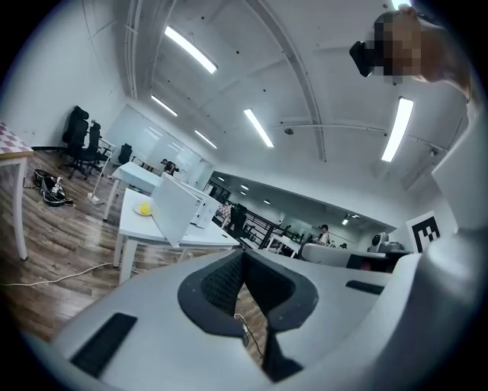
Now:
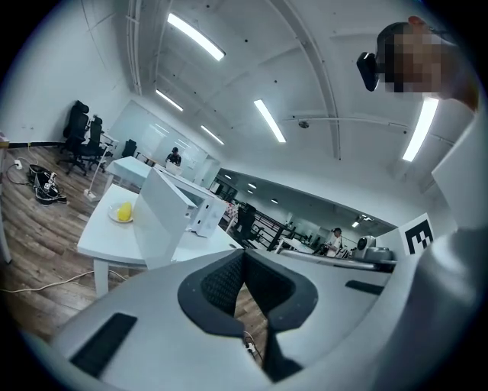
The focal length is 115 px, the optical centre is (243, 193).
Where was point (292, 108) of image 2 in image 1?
[280, 114]
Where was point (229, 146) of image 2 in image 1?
[222, 149]
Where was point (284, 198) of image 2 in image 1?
[275, 199]
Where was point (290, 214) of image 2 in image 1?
[283, 214]
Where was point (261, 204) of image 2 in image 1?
[254, 205]
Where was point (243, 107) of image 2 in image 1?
[235, 112]
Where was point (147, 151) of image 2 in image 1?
[142, 155]
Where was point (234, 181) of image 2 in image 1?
[227, 183]
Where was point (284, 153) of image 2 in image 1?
[273, 156]
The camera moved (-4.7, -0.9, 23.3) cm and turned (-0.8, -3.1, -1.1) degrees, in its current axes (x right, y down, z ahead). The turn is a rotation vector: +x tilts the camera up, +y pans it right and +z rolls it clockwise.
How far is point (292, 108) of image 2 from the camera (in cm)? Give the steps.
In image 1: (280, 114)
Lens distortion: too large to triangulate
Depth ≈ 238.7 cm
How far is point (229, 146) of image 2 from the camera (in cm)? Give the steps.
In image 1: (222, 149)
Lens distortion: small
Corrected for the turn = (222, 149) rotated by (0.8, 3.1, 1.1) degrees = (229, 147)
Disparity in y = 147 - 146 = 1 px, too small to triangulate
Depth ≈ 591.3 cm
